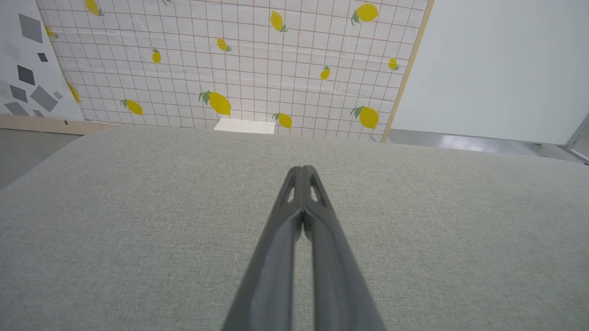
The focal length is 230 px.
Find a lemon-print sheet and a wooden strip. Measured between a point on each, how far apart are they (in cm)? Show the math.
Lemon-print sheet: at (176, 62), depth: about 77.6 cm
Wooden strip: at (418, 42), depth: about 73.3 cm
Gap in the image plane: about 81.3 cm
Depth gap = 77.6 - 73.3 = 4.3 cm
Straight-line distance = sqrt(gap in the image plane^2 + depth gap^2) = sqrt(81.3^2 + 4.3^2) = 81.4 cm
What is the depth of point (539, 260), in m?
0.212
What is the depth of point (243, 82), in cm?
81.5
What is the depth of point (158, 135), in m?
0.368
